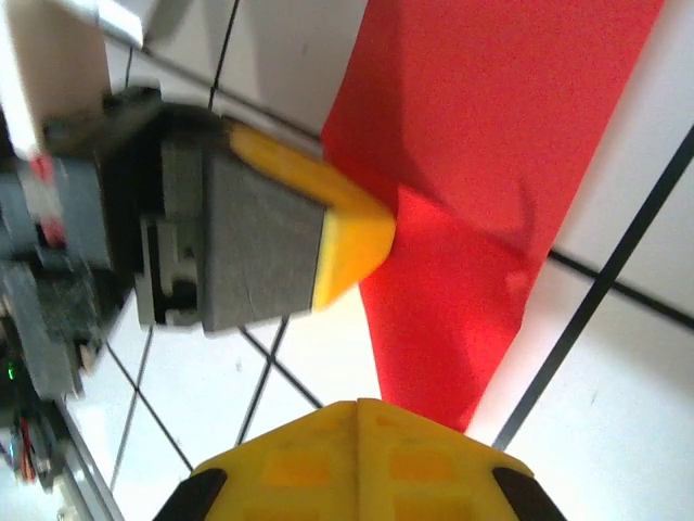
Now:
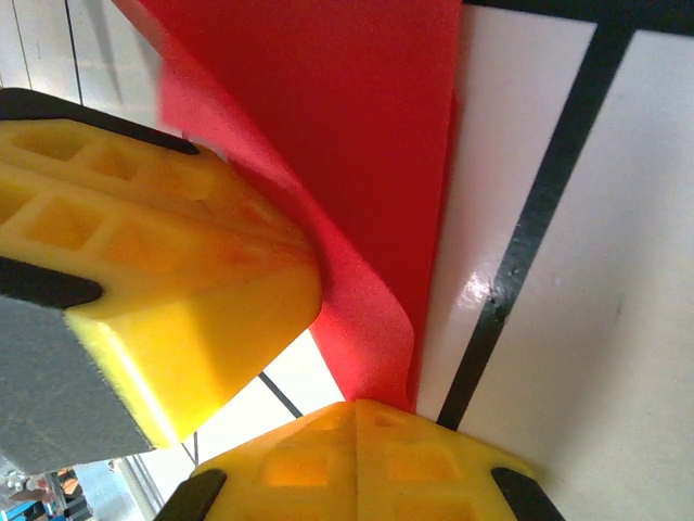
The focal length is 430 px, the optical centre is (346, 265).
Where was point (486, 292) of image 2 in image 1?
[528, 383]
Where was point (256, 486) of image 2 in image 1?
on the gripper
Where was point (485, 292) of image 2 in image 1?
[528, 383]
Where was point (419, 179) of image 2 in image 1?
[505, 325]
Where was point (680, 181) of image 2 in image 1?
[620, 349]
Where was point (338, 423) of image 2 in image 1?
moved
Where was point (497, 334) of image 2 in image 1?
[532, 405]
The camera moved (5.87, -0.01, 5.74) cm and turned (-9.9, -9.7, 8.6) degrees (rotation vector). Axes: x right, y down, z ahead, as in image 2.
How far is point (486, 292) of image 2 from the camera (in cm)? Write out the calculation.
In image 1: (528, 383)
Lens distortion: small
Corrected for the turn = (528, 383) rotated by (9.9, 9.7, -8.6) degrees = (626, 278)
Parallax in x = 626 - 486 = 140 px
Pixels from centre = 626 - 346 = 280 px
Depth = (focal length * move right - pixels from centre * move ahead) / parallax = (430 * 5.87 - 280 * 5.74) / 140 = (2524.1 - 1607.2) / 140 = 916.9 / 140 = 6.5 cm
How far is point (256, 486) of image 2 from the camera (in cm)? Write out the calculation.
In image 1: it moves with the camera, so can't triangulate
Estimated depth ~ 6.0 cm
